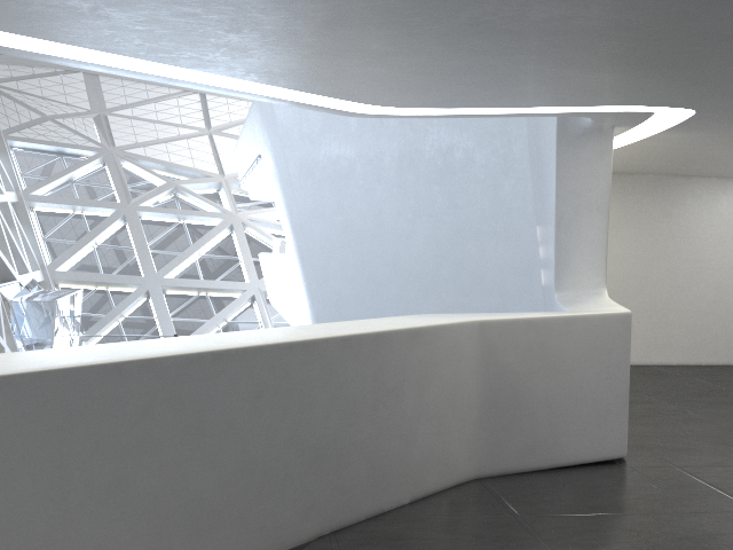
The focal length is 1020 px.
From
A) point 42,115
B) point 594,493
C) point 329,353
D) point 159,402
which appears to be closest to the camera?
point 159,402

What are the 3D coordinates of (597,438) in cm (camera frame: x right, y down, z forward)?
(260, 184, 1140)

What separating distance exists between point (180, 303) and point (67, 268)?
5.68 m

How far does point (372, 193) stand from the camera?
65.2 ft

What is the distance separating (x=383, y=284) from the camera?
19.6 metres

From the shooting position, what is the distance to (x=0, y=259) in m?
41.2

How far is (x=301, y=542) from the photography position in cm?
830

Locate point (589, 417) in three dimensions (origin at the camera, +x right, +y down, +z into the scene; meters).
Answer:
(2.50, 1.60, 11.32)

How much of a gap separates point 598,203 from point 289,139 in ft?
36.3

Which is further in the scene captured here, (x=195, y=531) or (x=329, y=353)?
(x=329, y=353)

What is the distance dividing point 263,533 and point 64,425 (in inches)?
86.0

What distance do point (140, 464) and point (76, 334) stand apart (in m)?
39.0

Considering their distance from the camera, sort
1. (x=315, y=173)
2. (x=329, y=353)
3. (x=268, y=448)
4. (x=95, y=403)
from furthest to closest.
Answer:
1. (x=315, y=173)
2. (x=329, y=353)
3. (x=268, y=448)
4. (x=95, y=403)

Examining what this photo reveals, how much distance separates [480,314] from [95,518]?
5579 millimetres

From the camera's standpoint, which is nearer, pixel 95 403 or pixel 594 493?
pixel 95 403

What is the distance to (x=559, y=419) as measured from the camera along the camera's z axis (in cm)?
1112

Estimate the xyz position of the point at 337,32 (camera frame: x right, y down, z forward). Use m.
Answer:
(-0.19, -1.54, 6.47)

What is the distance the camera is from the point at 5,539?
6.02 meters

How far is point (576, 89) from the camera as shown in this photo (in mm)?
8944

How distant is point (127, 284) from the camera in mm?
48810

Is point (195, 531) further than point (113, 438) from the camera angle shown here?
Yes

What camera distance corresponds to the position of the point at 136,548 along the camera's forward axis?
22.5 ft

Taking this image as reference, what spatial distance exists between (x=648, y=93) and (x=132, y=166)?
44703mm
